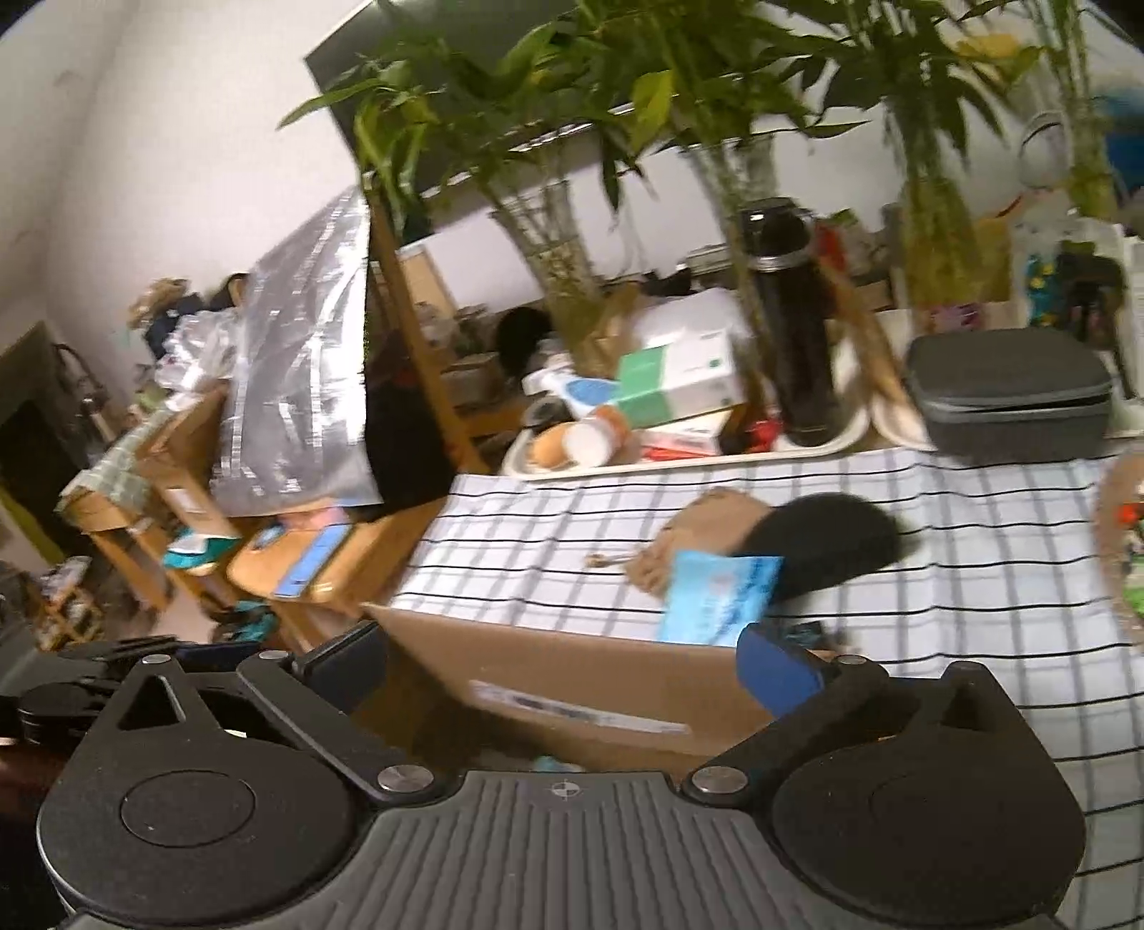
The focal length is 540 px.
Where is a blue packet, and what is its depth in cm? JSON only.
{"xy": [716, 595], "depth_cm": 35.6}
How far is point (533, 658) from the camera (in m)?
0.238
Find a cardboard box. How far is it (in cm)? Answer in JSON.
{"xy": [625, 702], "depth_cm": 22.6}
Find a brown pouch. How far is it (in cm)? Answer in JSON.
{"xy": [713, 524], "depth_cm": 43.3}
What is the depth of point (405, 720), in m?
0.298
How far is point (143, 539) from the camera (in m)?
1.173
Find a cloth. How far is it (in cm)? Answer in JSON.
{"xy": [994, 582], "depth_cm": 29.0}
